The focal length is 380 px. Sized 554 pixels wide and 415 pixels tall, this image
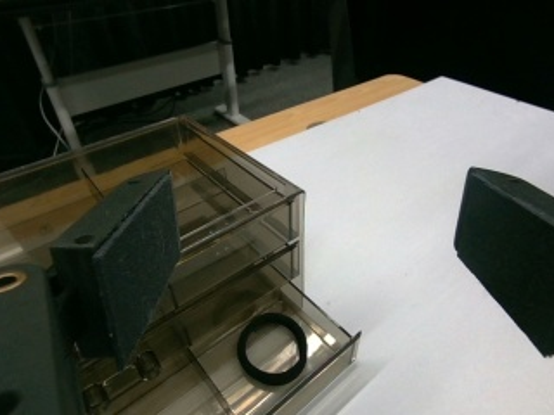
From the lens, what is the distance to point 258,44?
257.5 centimetres

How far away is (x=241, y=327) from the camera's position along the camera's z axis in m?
0.244

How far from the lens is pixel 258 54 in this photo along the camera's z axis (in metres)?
2.613

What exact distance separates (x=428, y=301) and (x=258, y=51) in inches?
103.06

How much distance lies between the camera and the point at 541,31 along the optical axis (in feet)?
2.532

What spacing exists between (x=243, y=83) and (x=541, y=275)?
2.609 m

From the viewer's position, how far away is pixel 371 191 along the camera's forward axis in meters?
0.364

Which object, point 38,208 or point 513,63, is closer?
point 38,208

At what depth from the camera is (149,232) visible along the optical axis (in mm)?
87

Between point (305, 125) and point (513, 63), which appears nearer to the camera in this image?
point (305, 125)

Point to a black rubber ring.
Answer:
(270, 346)

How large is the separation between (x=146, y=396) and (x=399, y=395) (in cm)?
14.3

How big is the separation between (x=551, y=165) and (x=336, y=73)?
133.9cm

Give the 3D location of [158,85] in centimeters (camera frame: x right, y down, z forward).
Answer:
(-52.9, -54.7, 169.1)

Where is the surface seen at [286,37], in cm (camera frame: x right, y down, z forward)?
(7.1, -124.4, 272.2)

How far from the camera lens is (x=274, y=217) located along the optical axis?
193mm

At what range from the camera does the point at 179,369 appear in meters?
0.218

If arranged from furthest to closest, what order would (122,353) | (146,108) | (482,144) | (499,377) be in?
(146,108) > (482,144) > (499,377) > (122,353)
